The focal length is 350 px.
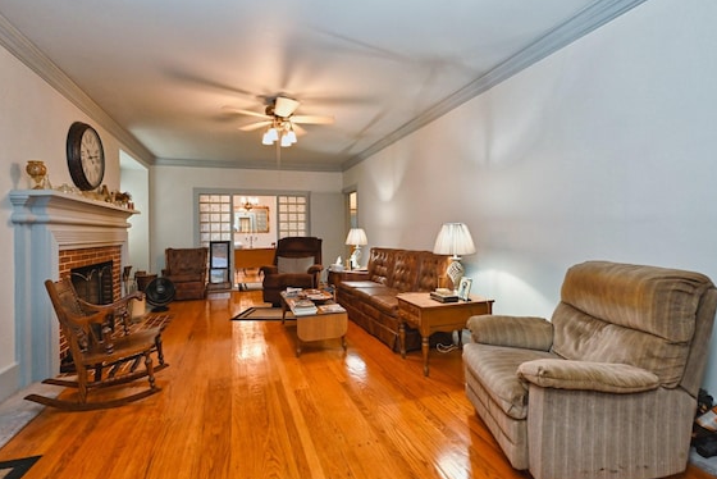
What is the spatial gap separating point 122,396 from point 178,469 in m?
1.12

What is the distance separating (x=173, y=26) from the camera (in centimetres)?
240

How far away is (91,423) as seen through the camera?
2.15m

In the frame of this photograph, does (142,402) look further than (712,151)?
Yes

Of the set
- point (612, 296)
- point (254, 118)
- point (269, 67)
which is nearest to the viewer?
point (612, 296)

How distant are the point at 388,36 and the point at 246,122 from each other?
266 centimetres

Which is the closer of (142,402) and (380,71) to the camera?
(142,402)

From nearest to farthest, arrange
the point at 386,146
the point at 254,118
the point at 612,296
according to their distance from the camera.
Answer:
the point at 612,296 → the point at 254,118 → the point at 386,146

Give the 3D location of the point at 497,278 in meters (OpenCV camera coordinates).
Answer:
(1.29, 0.36, 3.32)

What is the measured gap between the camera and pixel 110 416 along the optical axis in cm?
223

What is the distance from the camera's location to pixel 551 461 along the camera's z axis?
1.63m

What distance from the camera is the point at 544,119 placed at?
9.09ft

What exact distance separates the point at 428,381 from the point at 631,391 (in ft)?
4.84

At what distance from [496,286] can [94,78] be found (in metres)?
4.31

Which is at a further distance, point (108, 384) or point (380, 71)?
point (380, 71)

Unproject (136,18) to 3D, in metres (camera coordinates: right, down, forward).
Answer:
(-1.53, -1.52, 2.30)

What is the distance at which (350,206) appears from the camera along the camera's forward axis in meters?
7.96

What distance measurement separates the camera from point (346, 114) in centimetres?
441

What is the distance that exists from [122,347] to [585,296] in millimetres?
3072

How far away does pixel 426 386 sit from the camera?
2730mm

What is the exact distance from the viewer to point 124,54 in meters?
2.78

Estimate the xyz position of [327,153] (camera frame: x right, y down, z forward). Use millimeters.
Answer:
(-612, -1663, 6585)

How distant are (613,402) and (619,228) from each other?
1160mm
